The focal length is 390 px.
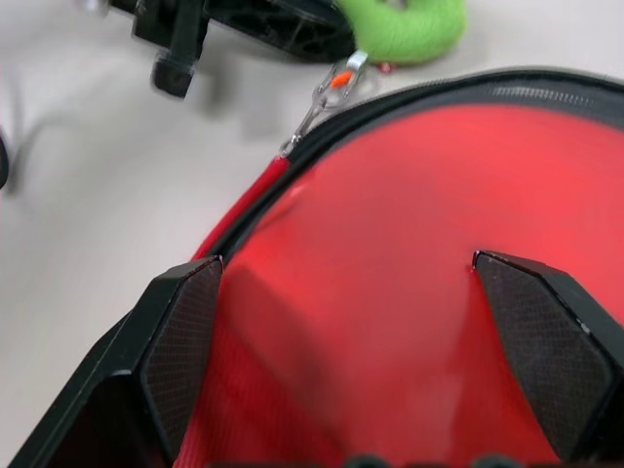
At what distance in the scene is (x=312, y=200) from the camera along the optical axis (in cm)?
11.4

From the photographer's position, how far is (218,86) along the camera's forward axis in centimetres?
18.1

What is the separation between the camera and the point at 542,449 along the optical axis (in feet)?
0.266

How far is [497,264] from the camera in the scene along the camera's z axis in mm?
90

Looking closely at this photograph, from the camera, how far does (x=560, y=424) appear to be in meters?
0.068

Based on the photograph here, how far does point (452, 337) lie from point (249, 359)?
5.0 cm

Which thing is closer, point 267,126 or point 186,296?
point 186,296

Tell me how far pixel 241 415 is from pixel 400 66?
15.8 centimetres

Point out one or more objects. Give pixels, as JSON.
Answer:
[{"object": "table tennis paddle", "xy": [391, 272]}]

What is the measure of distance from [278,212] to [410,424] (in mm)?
65

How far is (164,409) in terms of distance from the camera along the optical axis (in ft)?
0.213

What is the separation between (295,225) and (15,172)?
0.468 feet

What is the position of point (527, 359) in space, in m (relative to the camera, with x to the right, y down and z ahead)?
(0.045, 0.025, 0.077)

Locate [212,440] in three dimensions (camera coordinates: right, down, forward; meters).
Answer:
(-0.020, 0.044, 0.081)

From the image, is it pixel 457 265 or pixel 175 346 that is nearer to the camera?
pixel 175 346

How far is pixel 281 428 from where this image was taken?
3.35 inches

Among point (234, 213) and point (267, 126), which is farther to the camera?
point (267, 126)

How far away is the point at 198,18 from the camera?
0.476 feet
